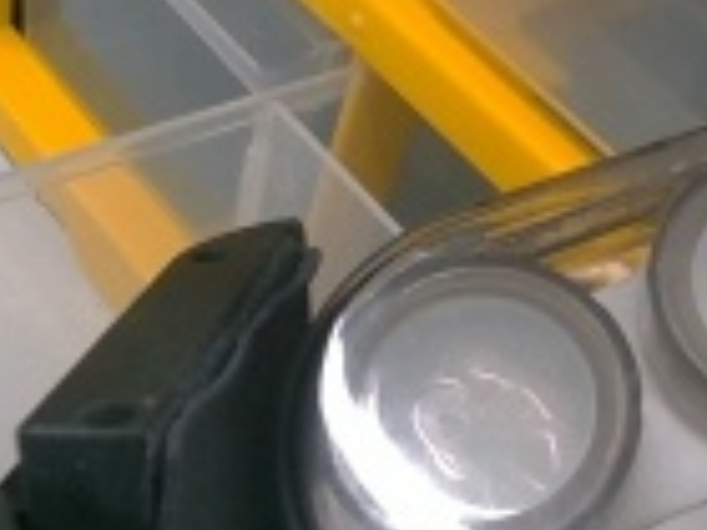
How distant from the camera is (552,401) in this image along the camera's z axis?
0.235ft

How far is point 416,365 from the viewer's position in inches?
2.95

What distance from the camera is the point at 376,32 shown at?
0.172 m

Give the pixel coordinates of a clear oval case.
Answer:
[669,386]

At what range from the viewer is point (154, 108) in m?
0.245

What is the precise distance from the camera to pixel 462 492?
7.1 cm

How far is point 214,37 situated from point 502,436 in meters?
0.138

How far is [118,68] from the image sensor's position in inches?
9.99

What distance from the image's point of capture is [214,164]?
0.578ft

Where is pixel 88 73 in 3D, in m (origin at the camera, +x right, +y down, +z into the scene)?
(-0.059, -0.044, 0.266)

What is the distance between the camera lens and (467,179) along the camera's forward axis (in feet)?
0.571

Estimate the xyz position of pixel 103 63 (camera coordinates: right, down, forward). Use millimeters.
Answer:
(-54, -46, 259)
